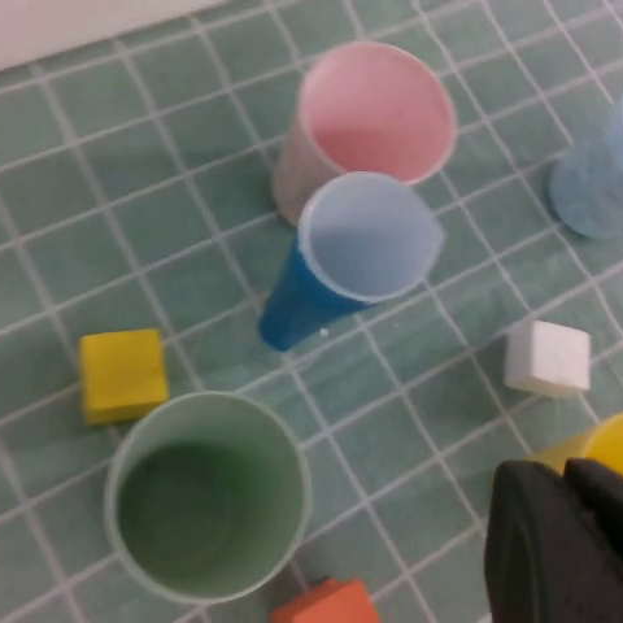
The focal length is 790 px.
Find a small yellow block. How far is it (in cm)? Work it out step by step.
Pixel: (125, 379)
Edge pixels: (120, 333), (127, 419)
Size in pixels = √((127 - 120)² + (419 - 333)²) = 86 px
Physical size ≈ 4.2 cm
Distance = focal length · physical size / size in pixels = 790 · 4.2 / 86 = 38.6 cm
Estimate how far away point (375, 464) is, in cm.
41.8
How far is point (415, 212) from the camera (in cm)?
31.7
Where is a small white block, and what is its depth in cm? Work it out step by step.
Pixel: (548, 356)
Edge pixels: (545, 394), (552, 323)
Size in pixels = √((552 - 545)² + (394 - 323)²) = 71 px
Physical size ≈ 4.0 cm
Distance = focal length · physical size / size in pixels = 790 · 4.0 / 71 = 44.5 cm
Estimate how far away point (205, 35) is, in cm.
49.1
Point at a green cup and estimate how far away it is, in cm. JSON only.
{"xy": [208, 500], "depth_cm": 38.8}
